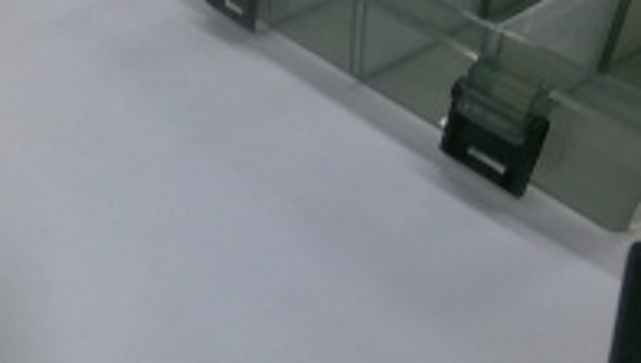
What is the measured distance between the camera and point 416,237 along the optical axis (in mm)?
193

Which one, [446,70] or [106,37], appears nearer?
[446,70]

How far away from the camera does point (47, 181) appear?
206 mm

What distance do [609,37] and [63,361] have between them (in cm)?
19.0

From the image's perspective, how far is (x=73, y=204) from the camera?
0.20m

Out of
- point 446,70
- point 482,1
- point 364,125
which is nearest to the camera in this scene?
point 446,70

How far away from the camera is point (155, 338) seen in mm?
165

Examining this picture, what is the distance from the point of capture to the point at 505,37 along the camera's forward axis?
0.19m

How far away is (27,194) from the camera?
20.2cm

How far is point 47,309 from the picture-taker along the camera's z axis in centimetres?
17.1

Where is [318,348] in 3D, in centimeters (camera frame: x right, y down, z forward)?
(-0.1, 3.9, 16.5)

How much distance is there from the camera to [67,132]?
224 mm

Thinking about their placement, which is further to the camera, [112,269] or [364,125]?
[364,125]

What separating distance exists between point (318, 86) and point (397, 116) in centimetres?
3.0

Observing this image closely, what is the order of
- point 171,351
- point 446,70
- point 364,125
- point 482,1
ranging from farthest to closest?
point 482,1, point 364,125, point 446,70, point 171,351

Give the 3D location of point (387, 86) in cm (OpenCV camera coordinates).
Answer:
(2.0, -3.0, 23.3)

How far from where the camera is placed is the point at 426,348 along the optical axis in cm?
16.6

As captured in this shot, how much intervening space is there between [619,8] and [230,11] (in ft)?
0.42

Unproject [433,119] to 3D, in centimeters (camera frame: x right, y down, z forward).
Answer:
(3.3, -1.9, 22.4)

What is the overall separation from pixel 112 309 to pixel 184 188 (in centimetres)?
4.7

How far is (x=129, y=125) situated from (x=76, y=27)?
0.235 feet

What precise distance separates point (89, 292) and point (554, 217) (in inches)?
4.90

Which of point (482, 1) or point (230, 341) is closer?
point (230, 341)
